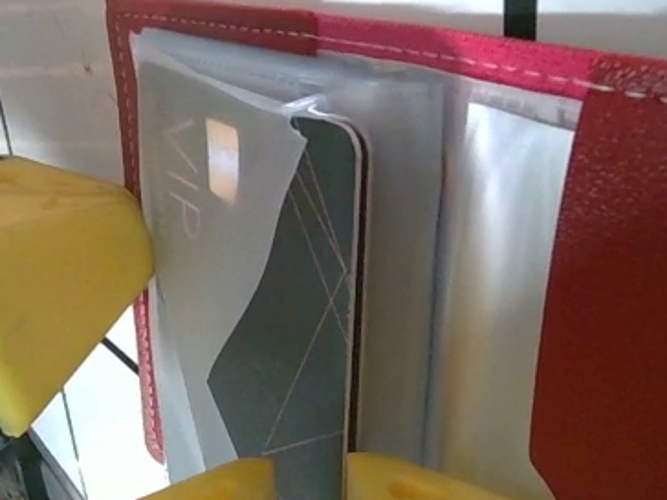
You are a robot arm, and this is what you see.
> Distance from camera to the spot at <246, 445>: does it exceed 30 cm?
no
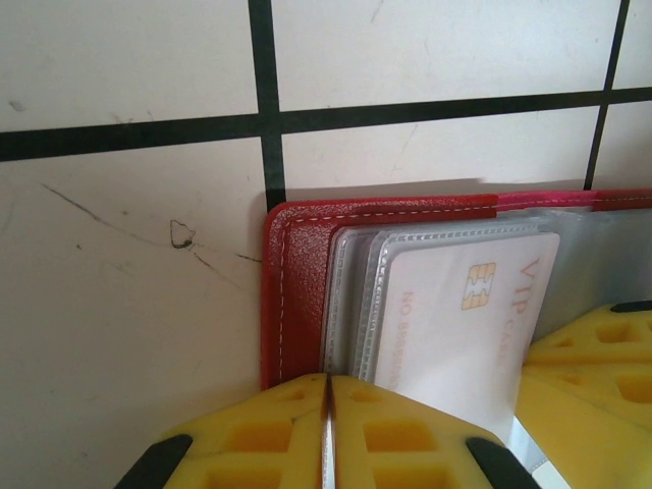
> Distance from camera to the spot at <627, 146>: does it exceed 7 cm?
yes
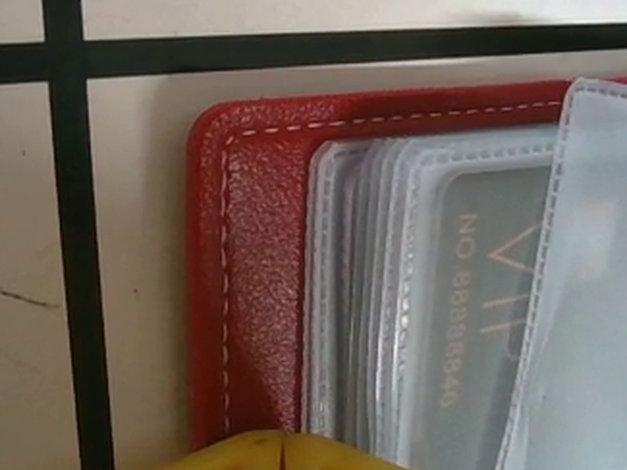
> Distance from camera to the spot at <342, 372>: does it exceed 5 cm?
yes
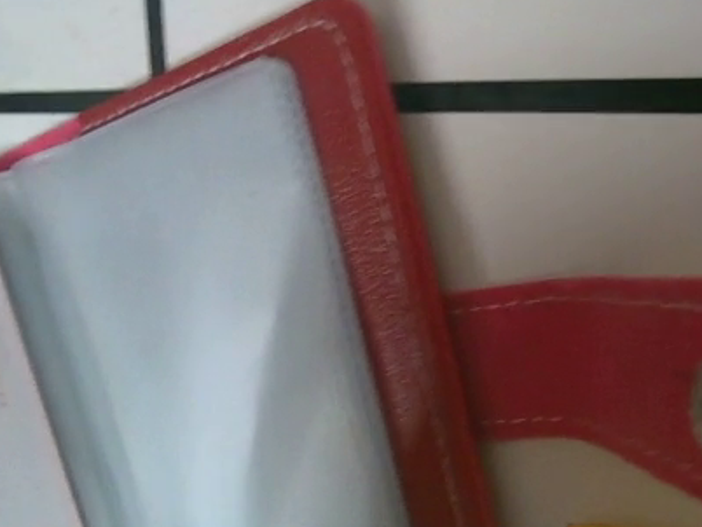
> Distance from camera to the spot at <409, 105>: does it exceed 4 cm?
yes
